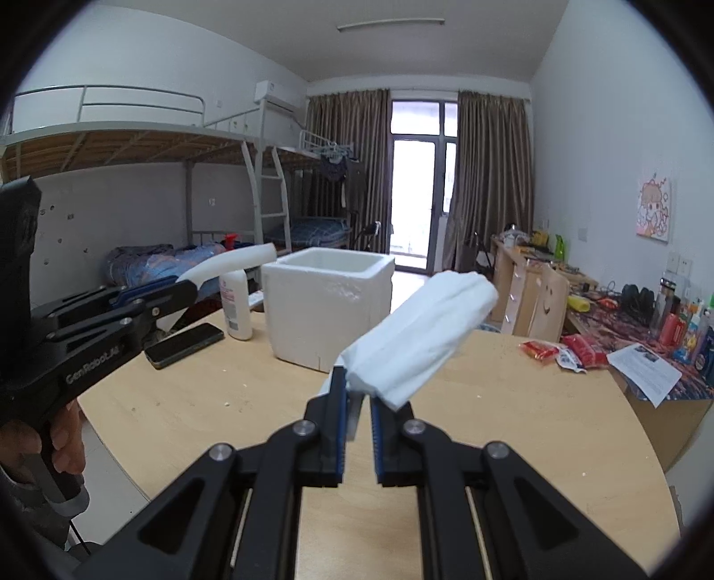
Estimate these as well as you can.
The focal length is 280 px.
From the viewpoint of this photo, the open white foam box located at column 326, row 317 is 38.2 cm away.
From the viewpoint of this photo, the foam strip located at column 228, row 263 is 17.5 cm away.
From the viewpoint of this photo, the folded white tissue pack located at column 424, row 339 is 11.3 cm away.
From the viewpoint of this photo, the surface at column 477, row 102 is 268.2 cm away.
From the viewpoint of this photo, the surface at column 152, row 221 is 187.5 cm away.
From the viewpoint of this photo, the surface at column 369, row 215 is 377.9 cm away.
